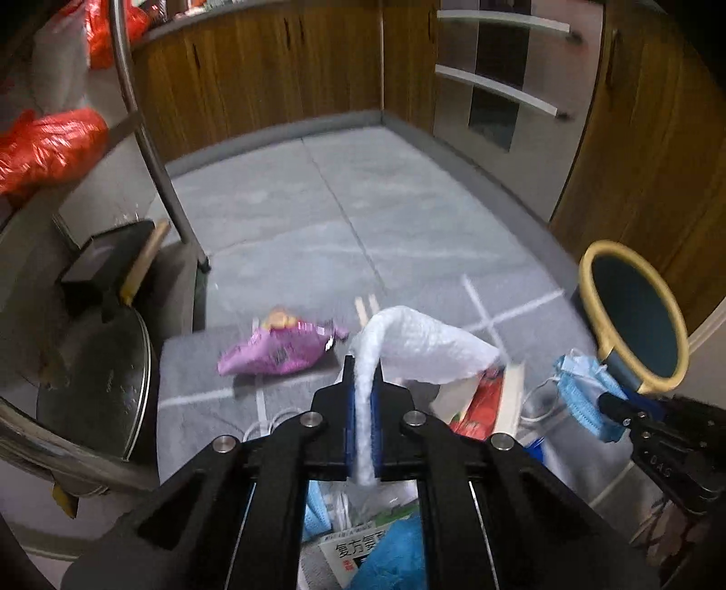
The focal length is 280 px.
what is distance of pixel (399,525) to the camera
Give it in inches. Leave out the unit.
4.0
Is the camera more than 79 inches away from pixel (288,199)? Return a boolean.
False
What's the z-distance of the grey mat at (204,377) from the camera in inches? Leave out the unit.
10.0
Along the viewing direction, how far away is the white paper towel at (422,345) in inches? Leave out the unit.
5.5
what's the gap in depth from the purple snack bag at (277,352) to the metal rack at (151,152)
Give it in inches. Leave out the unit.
5.9
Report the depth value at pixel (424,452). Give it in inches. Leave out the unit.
2.6
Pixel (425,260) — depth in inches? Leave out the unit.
26.4
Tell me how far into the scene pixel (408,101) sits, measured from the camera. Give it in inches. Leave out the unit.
38.4
